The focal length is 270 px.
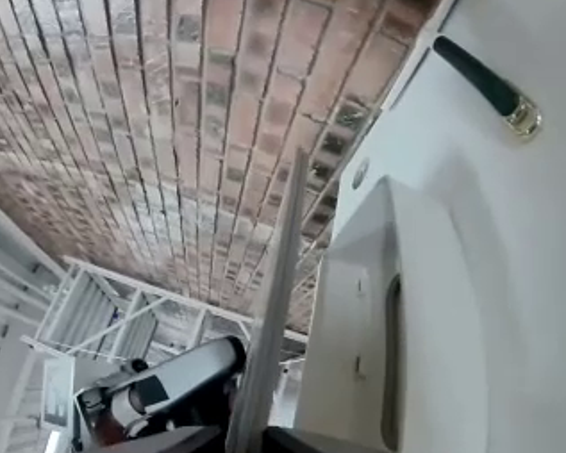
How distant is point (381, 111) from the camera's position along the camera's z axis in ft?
1.48

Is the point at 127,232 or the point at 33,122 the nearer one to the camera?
the point at 33,122

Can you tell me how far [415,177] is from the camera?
0.28m

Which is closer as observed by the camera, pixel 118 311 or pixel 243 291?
pixel 243 291

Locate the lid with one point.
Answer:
[270,311]

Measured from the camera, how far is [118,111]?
54.5 centimetres

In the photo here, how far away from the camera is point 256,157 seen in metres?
0.60

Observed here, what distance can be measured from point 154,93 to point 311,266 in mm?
663

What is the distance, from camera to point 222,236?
0.89 meters

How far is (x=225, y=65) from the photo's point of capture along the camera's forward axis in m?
0.44

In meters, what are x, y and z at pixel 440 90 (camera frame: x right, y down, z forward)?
(0.168, -0.153, 0.275)

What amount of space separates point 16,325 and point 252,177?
8.899ft

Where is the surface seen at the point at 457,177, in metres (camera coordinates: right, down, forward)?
(0.142, -0.045, 0.211)

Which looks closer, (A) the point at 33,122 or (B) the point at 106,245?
(A) the point at 33,122

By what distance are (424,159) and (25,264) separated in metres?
2.93

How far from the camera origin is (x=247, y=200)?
71.7 cm

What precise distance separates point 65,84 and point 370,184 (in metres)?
0.66

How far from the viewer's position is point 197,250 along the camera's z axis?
101.3cm
